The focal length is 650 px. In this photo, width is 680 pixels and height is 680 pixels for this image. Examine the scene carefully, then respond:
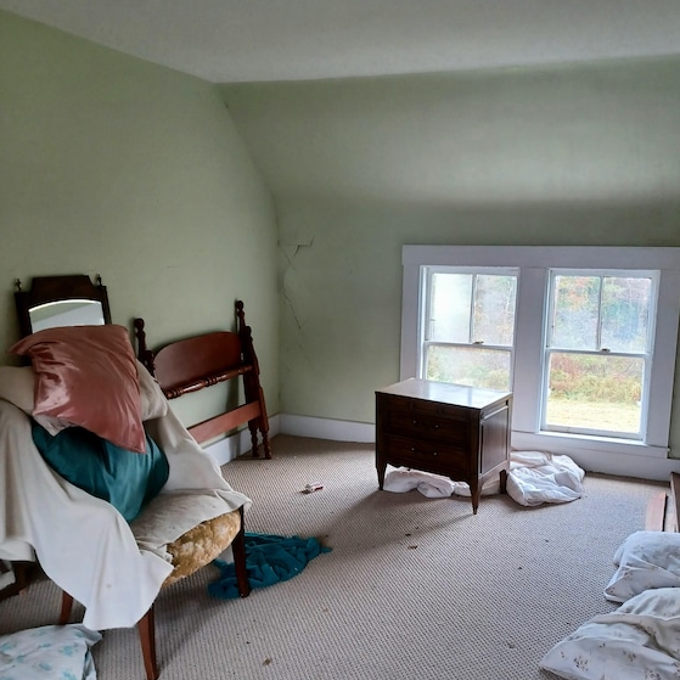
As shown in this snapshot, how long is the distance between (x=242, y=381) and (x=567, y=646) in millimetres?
2751

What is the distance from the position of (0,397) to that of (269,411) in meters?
2.76

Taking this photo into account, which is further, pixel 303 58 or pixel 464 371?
pixel 464 371

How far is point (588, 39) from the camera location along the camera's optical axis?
276 cm

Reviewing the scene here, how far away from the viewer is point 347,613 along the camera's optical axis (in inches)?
103

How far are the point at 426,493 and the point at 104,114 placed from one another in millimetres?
2636

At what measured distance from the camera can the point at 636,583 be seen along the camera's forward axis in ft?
8.74

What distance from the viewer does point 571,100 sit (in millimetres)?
3348

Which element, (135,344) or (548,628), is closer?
(548,628)

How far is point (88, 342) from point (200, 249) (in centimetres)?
163

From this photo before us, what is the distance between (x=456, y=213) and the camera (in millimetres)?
4291

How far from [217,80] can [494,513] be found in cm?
293

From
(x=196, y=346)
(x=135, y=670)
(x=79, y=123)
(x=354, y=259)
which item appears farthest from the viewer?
(x=354, y=259)

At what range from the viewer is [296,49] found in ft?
9.91

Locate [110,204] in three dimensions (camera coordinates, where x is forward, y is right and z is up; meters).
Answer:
(3.27, -1.13, 0.67)

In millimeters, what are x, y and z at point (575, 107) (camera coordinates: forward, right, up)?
(3378, 1222, 1202)

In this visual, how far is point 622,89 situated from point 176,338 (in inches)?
107

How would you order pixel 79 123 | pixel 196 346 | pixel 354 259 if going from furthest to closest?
pixel 354 259 → pixel 196 346 → pixel 79 123

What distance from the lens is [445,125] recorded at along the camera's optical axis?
146 inches

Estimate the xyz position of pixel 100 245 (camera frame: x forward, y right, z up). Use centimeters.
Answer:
(322, -117, 46)

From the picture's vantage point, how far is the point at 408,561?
3034 mm

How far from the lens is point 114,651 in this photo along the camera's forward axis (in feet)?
7.80

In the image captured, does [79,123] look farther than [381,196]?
No
